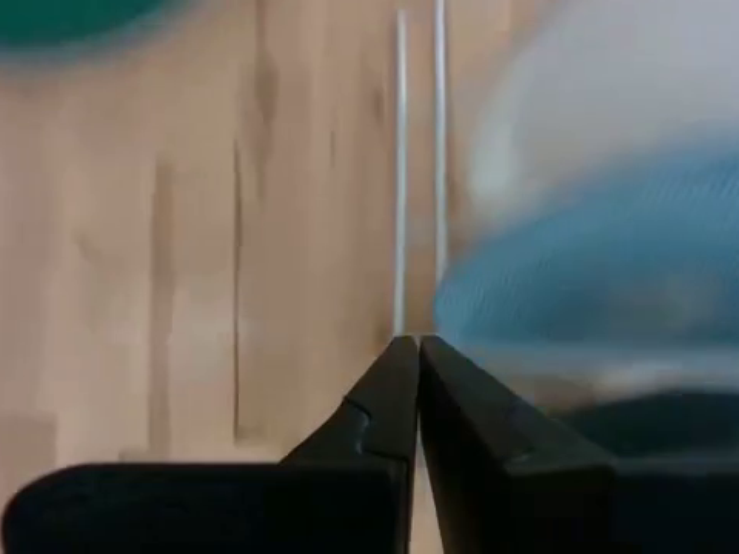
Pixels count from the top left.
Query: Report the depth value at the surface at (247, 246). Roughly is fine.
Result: In camera coordinates, the surface at (247, 246) has a depth of 28 cm.
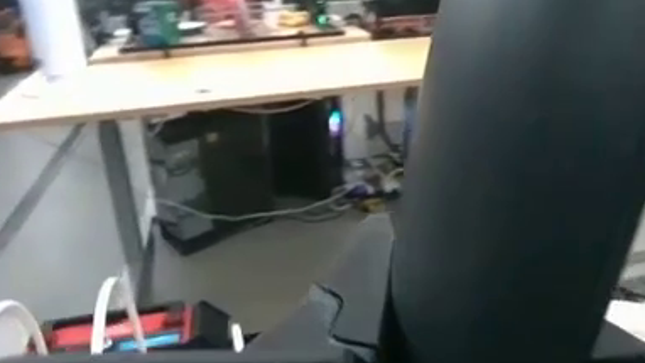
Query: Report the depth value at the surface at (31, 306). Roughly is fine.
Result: In camera coordinates, the surface at (31, 306) has a depth of 215 cm.
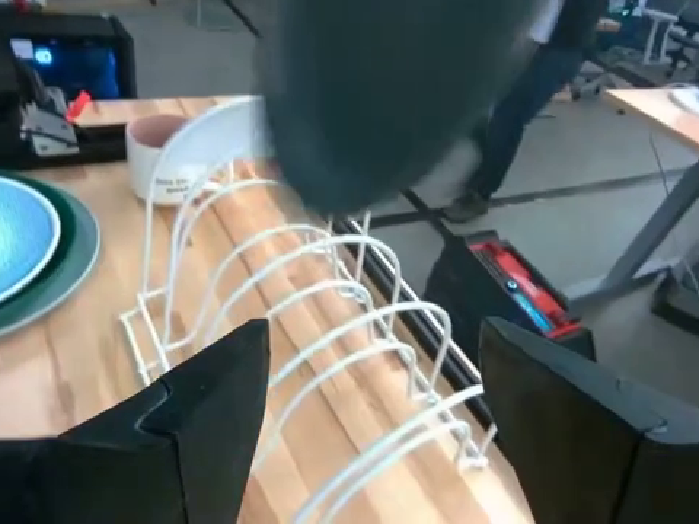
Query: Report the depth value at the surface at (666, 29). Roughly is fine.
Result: In camera coordinates, the surface at (666, 29) has a depth of 333 cm.
